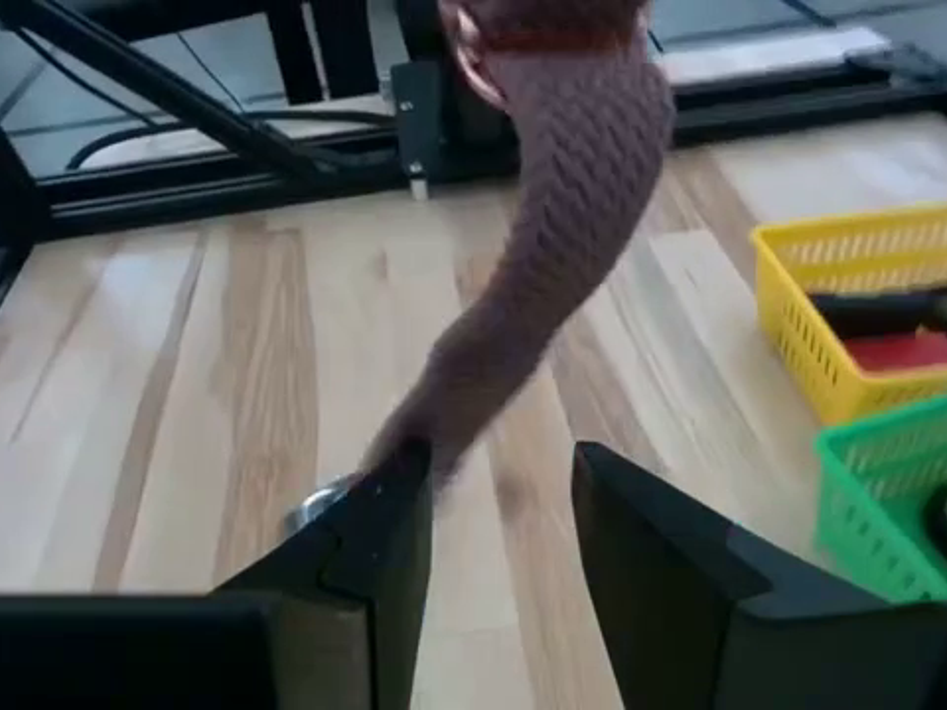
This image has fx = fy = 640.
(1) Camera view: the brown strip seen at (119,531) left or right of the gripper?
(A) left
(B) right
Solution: A
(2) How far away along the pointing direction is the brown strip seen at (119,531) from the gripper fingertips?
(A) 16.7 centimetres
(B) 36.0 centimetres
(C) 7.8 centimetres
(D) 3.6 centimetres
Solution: A
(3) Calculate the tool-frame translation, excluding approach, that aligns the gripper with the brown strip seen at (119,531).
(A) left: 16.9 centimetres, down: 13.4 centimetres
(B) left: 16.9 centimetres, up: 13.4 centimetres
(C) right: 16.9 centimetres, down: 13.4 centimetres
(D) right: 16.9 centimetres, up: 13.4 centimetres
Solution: A
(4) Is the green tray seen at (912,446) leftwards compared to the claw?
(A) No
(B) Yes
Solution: A
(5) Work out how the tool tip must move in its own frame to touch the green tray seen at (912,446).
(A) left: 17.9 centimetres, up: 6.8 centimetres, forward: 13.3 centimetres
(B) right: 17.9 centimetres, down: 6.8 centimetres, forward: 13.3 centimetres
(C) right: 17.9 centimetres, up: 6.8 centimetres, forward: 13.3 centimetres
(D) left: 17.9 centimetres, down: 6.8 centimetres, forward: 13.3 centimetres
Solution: B
